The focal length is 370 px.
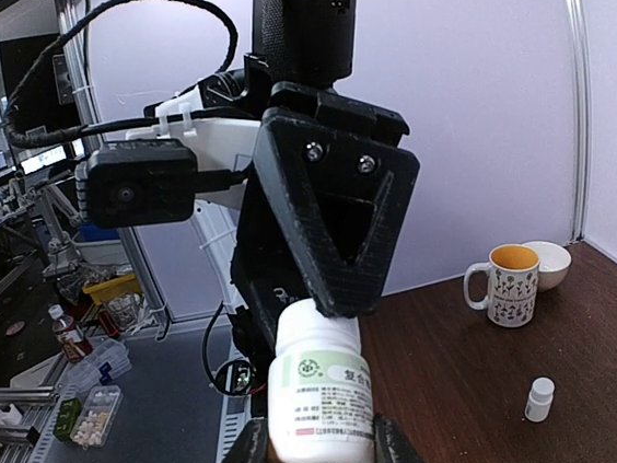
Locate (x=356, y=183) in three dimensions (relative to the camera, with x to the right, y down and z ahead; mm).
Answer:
(18, -19, 143)

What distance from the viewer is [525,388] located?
1.426ft

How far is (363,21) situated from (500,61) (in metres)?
0.29

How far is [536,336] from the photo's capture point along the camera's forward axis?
1.695 ft

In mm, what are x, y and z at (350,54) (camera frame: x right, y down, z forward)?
(25, -105, 202)

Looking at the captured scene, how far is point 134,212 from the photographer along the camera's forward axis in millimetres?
151

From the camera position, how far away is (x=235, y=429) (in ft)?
1.59

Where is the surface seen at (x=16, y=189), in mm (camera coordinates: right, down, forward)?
(-3110, -454, 3101)

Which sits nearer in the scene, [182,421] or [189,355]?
[182,421]

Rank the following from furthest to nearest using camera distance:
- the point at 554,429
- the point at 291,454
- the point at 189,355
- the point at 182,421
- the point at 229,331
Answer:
1. the point at 229,331
2. the point at 189,355
3. the point at 182,421
4. the point at 554,429
5. the point at 291,454

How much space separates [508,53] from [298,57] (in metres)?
0.64

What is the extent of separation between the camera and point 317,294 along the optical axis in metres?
0.10

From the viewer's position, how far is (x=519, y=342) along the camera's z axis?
0.52 metres

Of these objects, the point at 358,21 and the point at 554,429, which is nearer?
the point at 554,429

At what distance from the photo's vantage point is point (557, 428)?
35.7 cm

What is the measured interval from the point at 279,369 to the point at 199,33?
2.097ft

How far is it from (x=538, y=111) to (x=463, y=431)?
2.141 ft

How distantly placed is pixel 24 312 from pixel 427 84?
3640mm

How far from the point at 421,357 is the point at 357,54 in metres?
0.53

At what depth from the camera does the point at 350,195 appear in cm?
14.5

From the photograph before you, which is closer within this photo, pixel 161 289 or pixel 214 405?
pixel 214 405

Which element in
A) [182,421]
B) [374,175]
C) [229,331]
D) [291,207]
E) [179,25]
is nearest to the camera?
[291,207]

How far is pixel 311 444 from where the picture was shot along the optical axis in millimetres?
73
